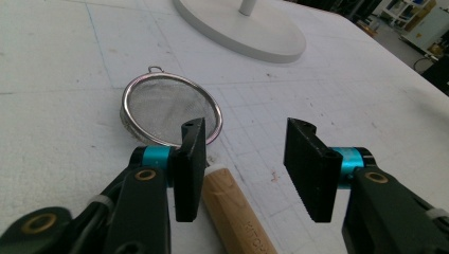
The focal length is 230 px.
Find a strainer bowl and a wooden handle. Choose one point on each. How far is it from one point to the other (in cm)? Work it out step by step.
Strainer bowl: at (169, 108), depth ≈ 17.3 cm
Wooden handle: at (233, 211), depth ≈ 11.7 cm
Gap in the image plane ≈ 7.3 cm
Depth gap = 17.3 - 11.7 = 5.6 cm
Distance = sqrt(gap in the image plane^2 + depth gap^2) = sqrt(7.3^2 + 5.6^2) = 9.2 cm
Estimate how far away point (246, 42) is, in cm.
27.8
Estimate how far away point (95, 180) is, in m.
0.119
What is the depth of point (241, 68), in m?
0.255
